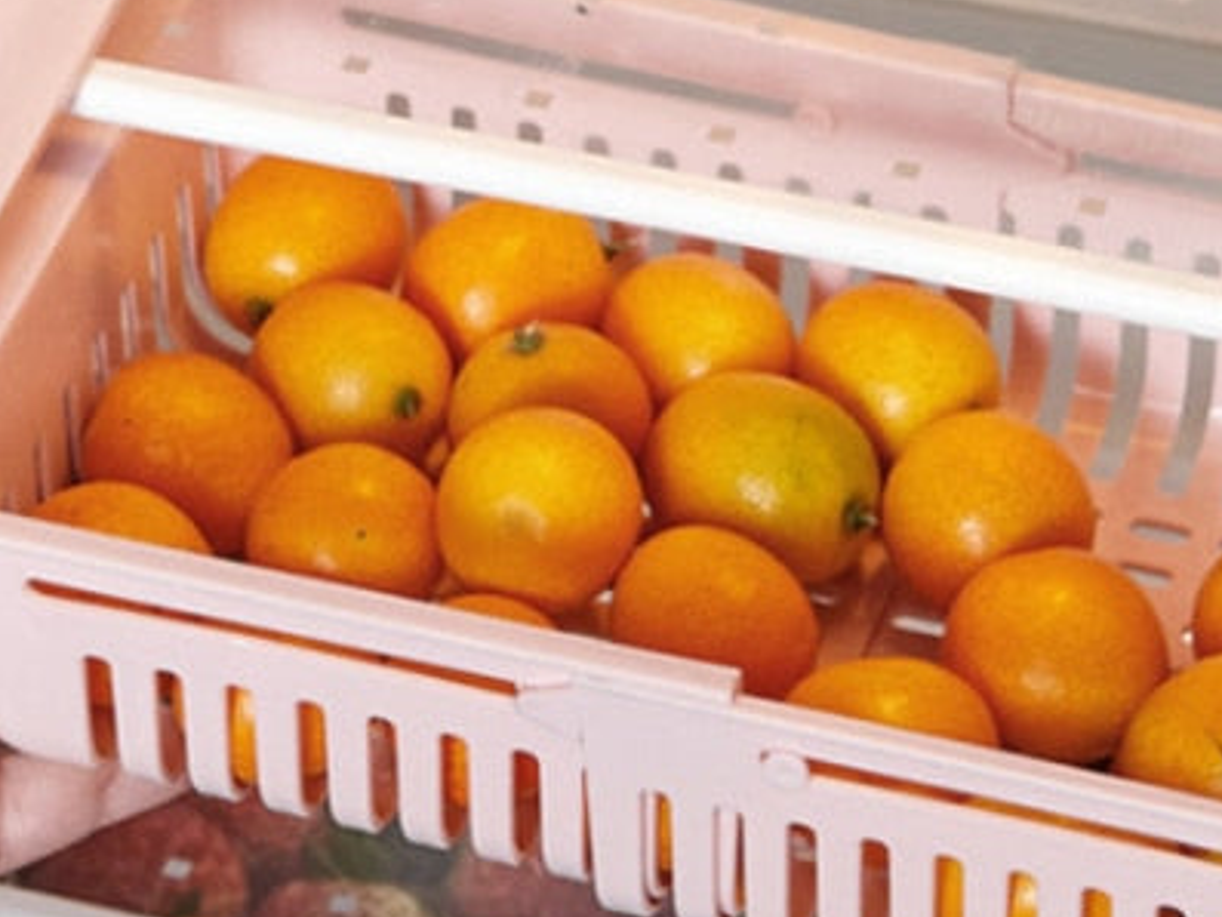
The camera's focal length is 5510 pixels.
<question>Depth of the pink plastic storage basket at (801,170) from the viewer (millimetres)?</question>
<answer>845 mm</answer>
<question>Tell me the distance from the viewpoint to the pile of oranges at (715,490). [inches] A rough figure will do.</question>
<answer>32 in</answer>
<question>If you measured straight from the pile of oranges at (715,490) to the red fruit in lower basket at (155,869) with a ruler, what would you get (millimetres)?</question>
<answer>178 mm</answer>
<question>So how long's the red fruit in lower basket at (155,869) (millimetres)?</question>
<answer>38 mm</answer>
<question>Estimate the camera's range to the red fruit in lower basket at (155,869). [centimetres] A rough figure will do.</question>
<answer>95 cm</answer>
